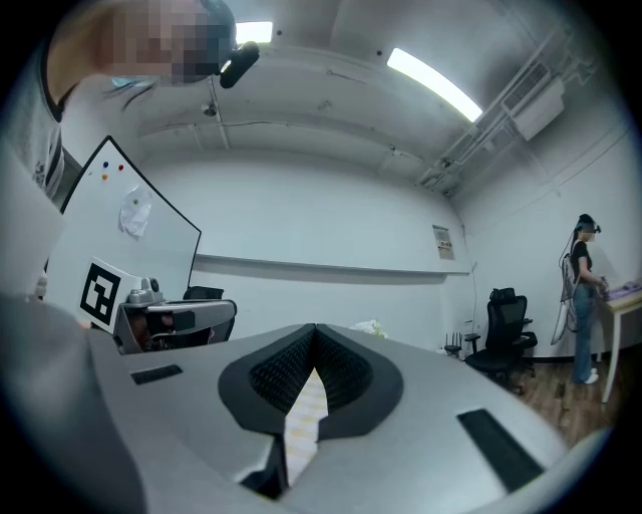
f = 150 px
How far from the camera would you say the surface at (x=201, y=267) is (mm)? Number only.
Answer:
1355
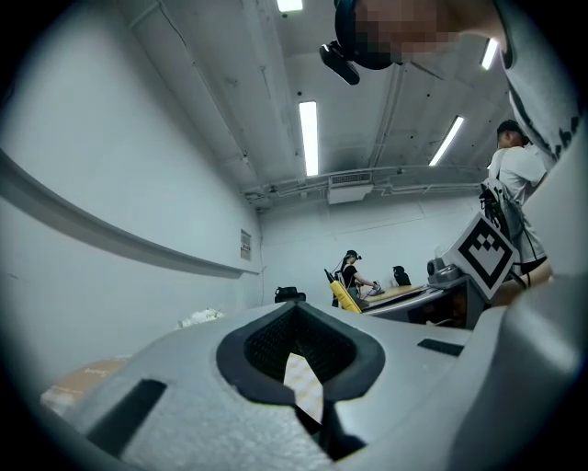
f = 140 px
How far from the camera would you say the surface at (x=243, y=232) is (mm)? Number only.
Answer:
2571
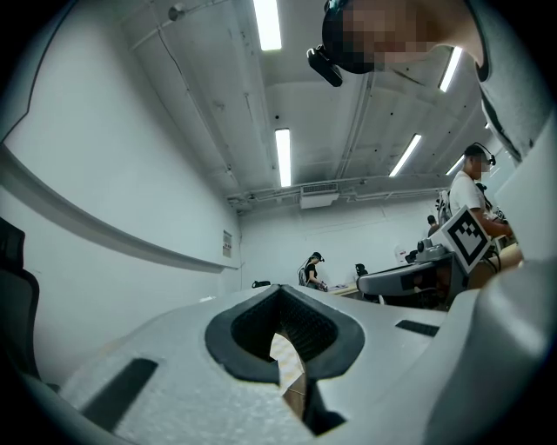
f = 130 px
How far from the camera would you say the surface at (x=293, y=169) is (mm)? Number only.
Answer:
2958
